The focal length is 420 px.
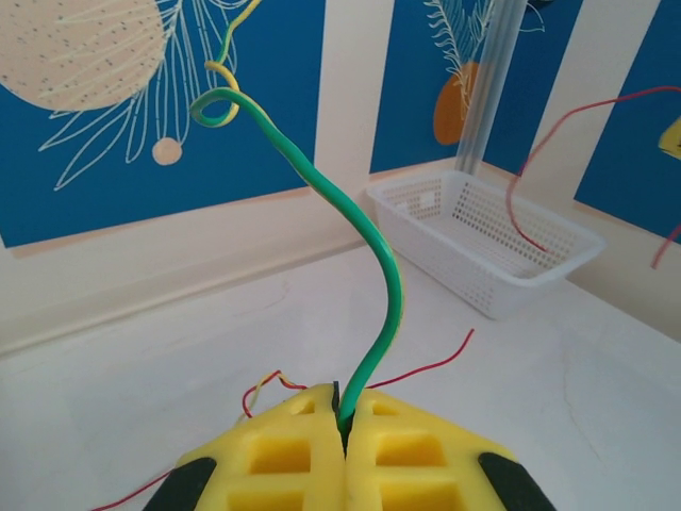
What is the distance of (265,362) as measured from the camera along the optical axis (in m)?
0.529

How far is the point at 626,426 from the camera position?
501 mm

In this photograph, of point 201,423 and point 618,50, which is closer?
point 201,423

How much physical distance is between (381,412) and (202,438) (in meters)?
0.417

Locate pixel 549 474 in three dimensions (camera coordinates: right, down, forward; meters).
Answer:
(0.221, 0.232, 0.438)

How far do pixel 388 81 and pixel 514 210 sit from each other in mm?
341

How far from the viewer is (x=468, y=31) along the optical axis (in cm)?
74.0

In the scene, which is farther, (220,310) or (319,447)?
(220,310)

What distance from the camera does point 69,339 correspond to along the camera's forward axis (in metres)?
0.527

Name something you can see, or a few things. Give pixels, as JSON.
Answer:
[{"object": "green cable", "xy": [394, 301]}]

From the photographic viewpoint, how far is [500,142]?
854mm

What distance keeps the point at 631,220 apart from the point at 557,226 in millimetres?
114

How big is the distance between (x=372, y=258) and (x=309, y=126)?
26.0cm

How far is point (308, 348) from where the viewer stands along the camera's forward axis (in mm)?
556

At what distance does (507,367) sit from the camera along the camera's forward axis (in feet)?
1.846

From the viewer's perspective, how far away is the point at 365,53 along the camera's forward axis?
630 mm

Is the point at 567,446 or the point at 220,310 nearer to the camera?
the point at 567,446

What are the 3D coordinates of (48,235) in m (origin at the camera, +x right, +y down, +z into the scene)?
(-0.342, -0.022, 0.484)
